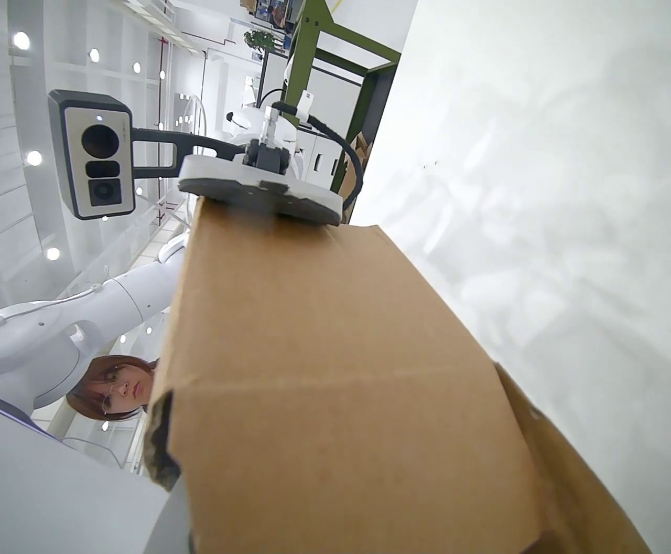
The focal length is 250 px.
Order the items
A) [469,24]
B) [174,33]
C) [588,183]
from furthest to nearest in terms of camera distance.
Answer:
[174,33] → [469,24] → [588,183]

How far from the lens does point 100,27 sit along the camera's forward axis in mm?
3297

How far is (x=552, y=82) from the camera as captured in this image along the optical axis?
198 millimetres

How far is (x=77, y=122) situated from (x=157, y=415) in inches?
6.20

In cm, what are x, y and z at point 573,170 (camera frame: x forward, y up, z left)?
(18.3, 7.6, -19.6)

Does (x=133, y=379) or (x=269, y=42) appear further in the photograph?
(x=269, y=42)

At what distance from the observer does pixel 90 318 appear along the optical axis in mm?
354

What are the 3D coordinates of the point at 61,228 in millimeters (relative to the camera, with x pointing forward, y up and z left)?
(3530, 560, 4012)

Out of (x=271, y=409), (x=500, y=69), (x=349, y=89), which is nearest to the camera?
(x=271, y=409)

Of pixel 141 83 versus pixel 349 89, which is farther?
pixel 141 83

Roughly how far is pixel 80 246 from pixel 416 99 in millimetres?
5468

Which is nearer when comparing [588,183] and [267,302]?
[267,302]

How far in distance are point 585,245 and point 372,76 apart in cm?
104.3

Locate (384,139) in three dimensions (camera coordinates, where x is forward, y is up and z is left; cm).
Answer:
(48.6, 24.8, -11.1)

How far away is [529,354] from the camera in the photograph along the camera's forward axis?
20.5 cm

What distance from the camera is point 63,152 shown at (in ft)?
0.397

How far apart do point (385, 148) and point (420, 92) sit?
112 millimetres

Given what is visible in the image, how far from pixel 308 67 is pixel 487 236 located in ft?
2.264

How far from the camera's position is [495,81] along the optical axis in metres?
0.254

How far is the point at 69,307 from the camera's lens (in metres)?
0.343

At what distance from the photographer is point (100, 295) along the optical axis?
370 millimetres

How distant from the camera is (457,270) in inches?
11.44

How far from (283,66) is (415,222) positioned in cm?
131.1
